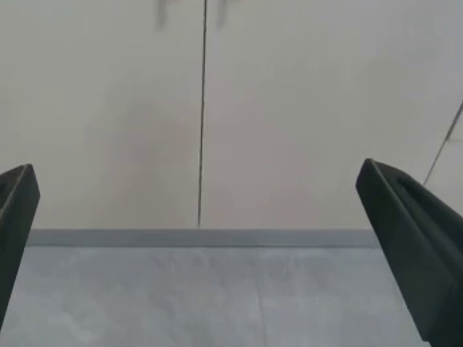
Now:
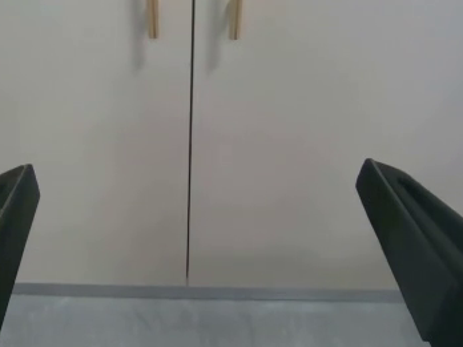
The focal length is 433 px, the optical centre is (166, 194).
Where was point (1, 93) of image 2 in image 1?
[51, 48]
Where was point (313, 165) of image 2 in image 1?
[304, 109]
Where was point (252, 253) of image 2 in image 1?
[255, 194]
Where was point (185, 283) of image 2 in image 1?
[196, 225]
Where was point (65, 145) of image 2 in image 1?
[100, 94]
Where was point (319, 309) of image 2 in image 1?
[315, 251]
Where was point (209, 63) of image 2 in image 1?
[219, 19]
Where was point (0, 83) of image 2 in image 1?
[51, 39]
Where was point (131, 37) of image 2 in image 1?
out of view
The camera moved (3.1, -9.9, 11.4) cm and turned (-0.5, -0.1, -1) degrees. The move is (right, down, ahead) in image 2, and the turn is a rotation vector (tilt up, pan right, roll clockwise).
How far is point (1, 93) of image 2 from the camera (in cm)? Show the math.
Match in image 1: (51, 48)
Lens distortion: small
With the camera's turn undone = (51, 48) rotated by (0.5, 0.1, 1) degrees = (54, 42)
Shift in x = 54 − 1 = 53 px
Pixels from centre = 54 − 166 = -112 px
Depth = (focal length × move right − pixels from centre × move ahead) / shift = (433 × 3.1 − (-112) × 11.4) / 53 = (1342.3 − (-1276.8)) / 53 = 2619.1 / 53 = 49.4 cm
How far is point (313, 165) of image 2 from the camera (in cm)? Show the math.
Match in image 1: (304, 109)
Lens distortion: small
With the camera's turn undone = (304, 109) rotated by (0.5, 0.1, 1) degrees = (307, 107)
Shift in y = 107 − 165 = -58 px
Pixels from centre = 107 − 194 = -87 px
Depth = (focal length × move down − pixels from centre × move ahead) / shift = (433 × (-9.9) − (-87) × 11.4) / (-58) = (-4286.7 − (-991.8)) / (-58) = -3294.9 / (-58) = 56.8 cm
